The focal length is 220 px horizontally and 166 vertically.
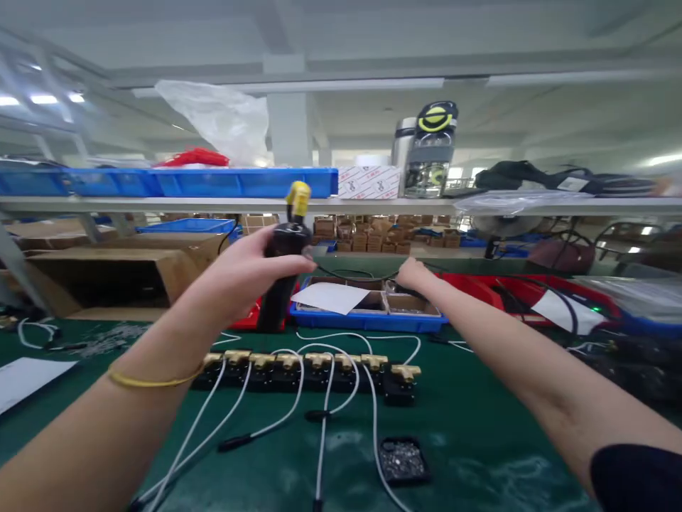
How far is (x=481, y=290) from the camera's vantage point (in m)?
0.719

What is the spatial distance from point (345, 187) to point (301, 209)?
28.1 cm

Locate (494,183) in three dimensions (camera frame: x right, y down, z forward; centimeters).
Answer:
(44.3, -27.5, 67.2)

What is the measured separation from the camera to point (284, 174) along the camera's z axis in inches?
17.84

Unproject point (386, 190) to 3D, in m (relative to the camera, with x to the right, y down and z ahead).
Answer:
(0.091, -0.175, 0.457)

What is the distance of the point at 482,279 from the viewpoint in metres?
0.751

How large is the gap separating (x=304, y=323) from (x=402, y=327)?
0.894 feet

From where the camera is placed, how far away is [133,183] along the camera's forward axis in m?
0.486

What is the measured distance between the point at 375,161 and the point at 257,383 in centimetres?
74.0

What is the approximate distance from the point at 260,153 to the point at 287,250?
50.0cm

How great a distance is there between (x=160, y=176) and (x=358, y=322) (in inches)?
26.52

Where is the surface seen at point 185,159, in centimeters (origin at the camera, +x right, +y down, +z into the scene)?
(-33.1, -27.2, 45.4)

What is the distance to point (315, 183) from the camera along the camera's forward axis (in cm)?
47.3

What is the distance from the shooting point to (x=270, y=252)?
0.681ft

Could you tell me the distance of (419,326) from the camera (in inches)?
24.58

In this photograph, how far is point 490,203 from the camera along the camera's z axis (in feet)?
1.542

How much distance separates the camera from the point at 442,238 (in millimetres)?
4112
